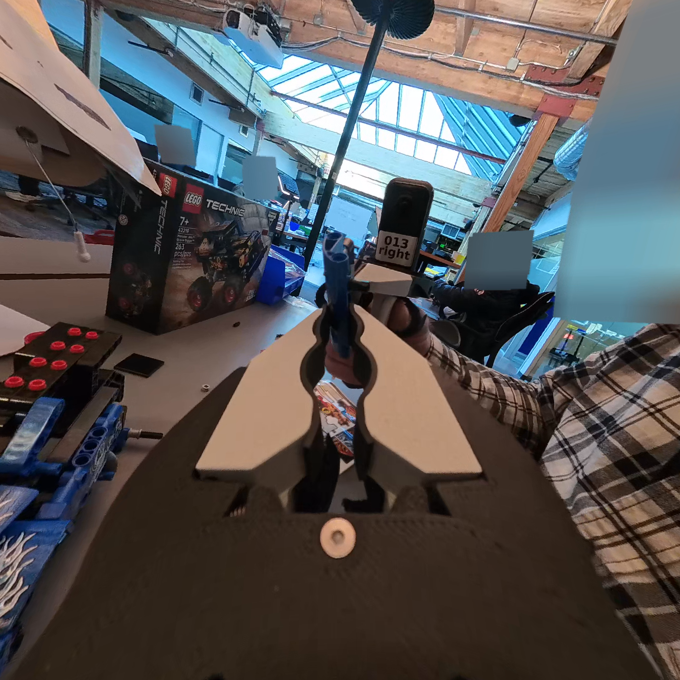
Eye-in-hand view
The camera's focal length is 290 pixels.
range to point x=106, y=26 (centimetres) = 475
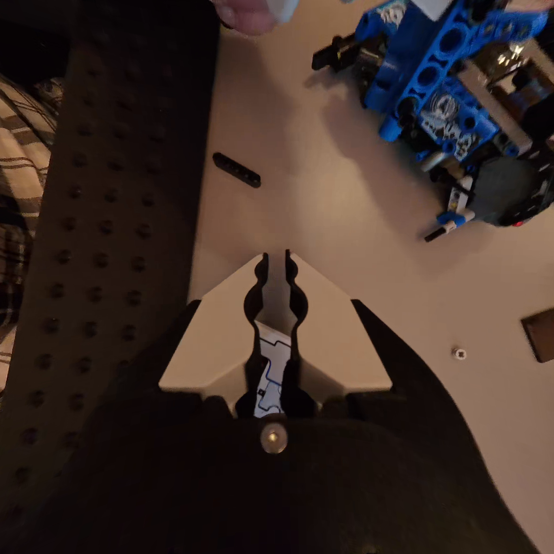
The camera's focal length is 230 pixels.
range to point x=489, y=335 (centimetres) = 17
